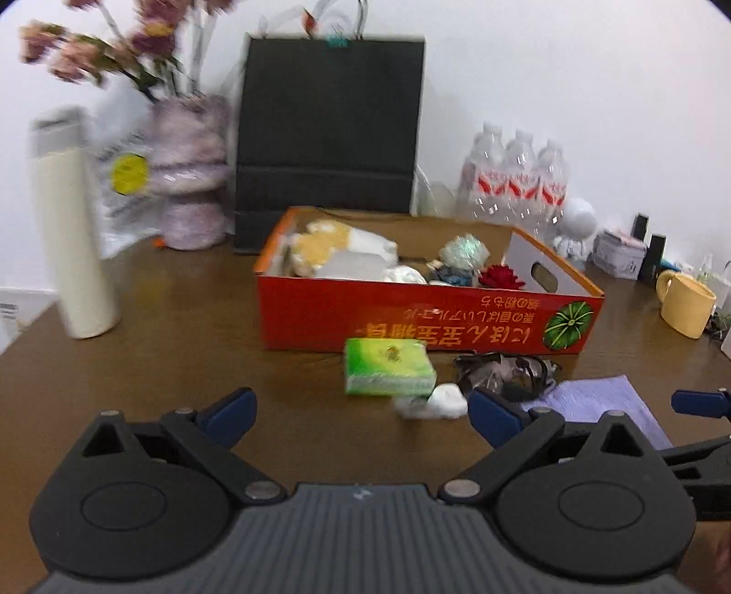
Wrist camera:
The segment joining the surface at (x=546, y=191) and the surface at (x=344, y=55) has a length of 396 millimeters.
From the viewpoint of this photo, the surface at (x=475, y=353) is 301 millimeters away.
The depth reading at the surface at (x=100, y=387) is 217 millimeters.
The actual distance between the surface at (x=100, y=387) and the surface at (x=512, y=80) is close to 710 millimeters.
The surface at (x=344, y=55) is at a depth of 370 millimeters.
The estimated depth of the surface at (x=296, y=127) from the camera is 411 millimeters.
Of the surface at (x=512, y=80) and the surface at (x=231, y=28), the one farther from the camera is the surface at (x=512, y=80).
